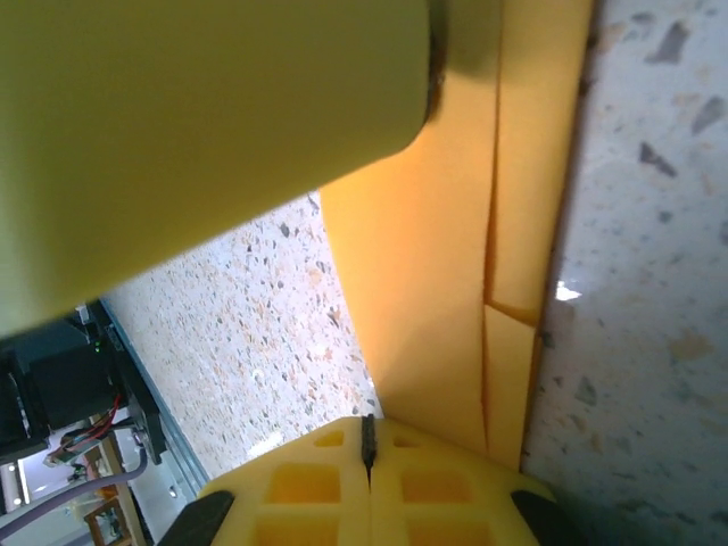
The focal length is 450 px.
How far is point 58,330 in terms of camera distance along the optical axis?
1.388 ft

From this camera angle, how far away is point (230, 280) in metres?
0.142

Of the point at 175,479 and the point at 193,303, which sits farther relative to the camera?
the point at 175,479

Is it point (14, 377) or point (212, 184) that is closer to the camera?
point (212, 184)

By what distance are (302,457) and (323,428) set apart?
12 mm

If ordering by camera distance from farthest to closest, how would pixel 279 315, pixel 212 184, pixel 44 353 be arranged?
pixel 44 353 > pixel 279 315 > pixel 212 184

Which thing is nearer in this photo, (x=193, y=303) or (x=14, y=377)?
(x=193, y=303)

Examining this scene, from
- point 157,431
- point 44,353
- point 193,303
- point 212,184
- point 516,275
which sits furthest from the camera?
point 44,353

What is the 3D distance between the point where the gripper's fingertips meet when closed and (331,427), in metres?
0.014

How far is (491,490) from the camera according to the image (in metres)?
0.062

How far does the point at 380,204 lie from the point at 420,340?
0.93 inches

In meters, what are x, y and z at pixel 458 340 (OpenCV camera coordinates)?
(0.014, 0.010, 0.068)

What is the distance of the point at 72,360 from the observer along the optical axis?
1.249ft

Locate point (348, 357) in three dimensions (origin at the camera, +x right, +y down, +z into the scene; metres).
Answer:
(-0.004, 0.018, 0.098)

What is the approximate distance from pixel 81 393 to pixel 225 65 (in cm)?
42.9

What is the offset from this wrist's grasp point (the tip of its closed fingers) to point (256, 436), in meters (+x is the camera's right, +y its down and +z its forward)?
(-0.042, 0.025, 0.073)

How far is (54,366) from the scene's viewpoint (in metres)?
0.371

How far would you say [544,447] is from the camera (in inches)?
2.49

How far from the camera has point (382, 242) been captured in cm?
7.4

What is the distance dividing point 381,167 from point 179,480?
0.354 m

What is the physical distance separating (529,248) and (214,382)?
0.553 feet

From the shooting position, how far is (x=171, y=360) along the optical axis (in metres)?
0.250

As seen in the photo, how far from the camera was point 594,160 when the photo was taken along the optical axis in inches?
1.88

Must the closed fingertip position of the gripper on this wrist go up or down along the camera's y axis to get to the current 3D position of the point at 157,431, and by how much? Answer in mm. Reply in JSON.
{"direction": "down", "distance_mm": 86}

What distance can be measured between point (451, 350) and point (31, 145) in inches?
2.31

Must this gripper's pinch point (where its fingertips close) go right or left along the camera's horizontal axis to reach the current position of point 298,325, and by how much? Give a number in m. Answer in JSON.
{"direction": "left", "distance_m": 0.018}

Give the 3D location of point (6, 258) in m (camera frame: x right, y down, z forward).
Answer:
(-0.022, -0.001, 0.026)
